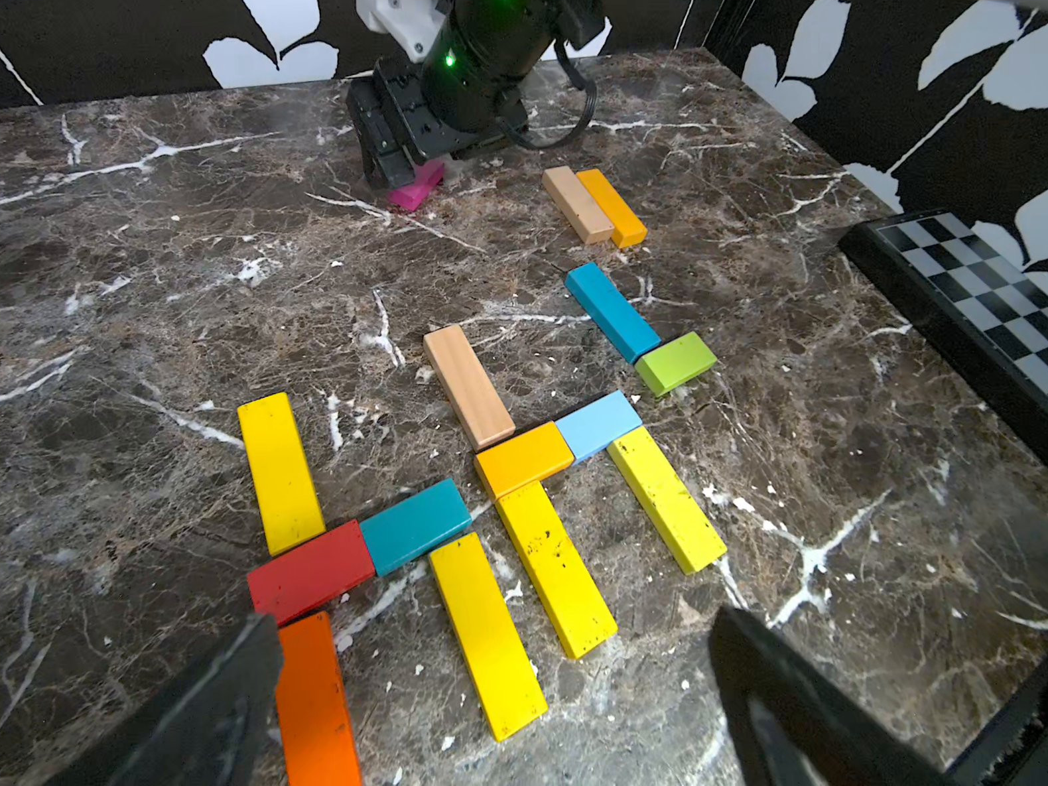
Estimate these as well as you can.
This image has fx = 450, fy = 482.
What's the grasp width for the red block at <324, 566>? Tell me briefly.
Answer:
3.1cm
Would the yellow block at <510, 693> go between two walls 6cm apart? Yes or no?
Answer:
yes
What's the as-the-crow-flies distance from the orange block at <316, 726> to the yellow block at <510, 693>? Tell me briefly.
Answer:
Estimated: 9.3cm.
